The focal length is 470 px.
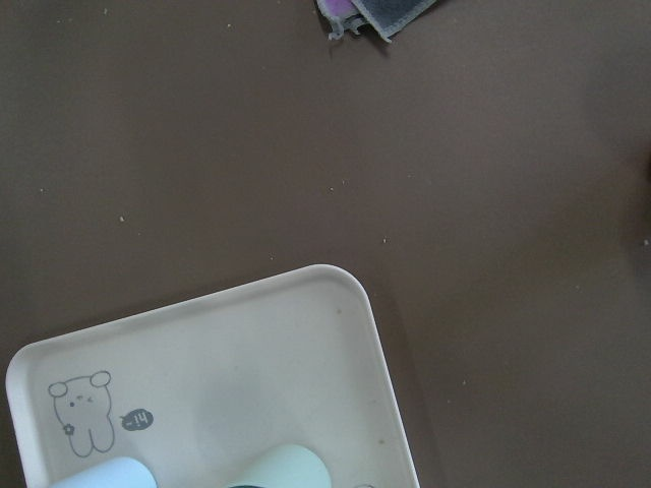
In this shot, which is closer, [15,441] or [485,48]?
[485,48]

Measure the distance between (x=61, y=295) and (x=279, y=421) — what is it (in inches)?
8.16

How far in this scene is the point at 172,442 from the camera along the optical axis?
1.186 ft

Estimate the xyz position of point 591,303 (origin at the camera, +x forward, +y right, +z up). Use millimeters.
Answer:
(302, 170, -39)

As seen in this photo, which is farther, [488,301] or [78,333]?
[78,333]

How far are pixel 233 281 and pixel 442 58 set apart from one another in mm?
219

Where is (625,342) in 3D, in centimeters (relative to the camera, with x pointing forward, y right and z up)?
(29.7, 18.9, -6.3)

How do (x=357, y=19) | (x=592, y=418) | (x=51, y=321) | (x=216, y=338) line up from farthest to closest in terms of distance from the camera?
(x=51, y=321)
(x=216, y=338)
(x=357, y=19)
(x=592, y=418)

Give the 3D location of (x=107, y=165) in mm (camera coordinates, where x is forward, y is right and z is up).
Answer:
(378, -177, 62)

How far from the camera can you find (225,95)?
14.08 inches

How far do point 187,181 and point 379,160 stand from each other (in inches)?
5.85

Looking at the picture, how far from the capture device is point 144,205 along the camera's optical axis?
1.217 ft

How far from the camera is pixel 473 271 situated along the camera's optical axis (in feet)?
1.042

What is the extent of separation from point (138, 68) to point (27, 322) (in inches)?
9.04

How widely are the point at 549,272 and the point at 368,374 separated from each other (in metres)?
0.139

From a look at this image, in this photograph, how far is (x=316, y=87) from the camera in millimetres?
343

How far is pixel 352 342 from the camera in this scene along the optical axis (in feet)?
1.092

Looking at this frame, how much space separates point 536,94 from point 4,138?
1.389 feet

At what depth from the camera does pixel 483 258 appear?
31.6 cm

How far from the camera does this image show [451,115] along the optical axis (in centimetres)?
32.2

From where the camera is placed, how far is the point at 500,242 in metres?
0.314

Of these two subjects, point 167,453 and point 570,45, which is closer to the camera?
point 570,45

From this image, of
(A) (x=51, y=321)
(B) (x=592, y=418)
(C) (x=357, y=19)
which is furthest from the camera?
(A) (x=51, y=321)
